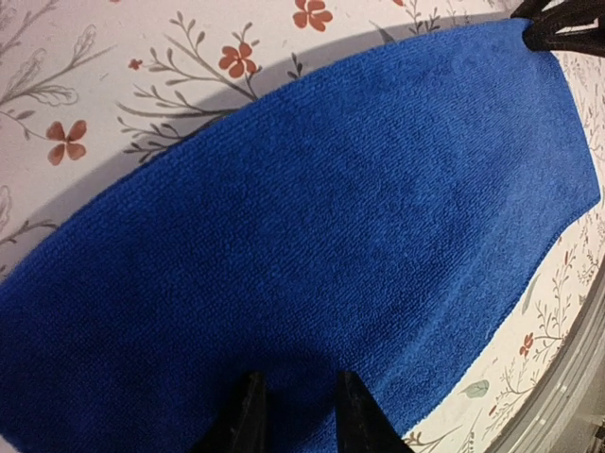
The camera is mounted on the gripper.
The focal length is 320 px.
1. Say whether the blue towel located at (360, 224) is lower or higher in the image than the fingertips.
higher
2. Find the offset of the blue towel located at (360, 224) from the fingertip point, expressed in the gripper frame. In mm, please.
right: 19 millimeters, up: 42 millimeters and forward: 30 millimeters
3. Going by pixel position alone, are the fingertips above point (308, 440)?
yes
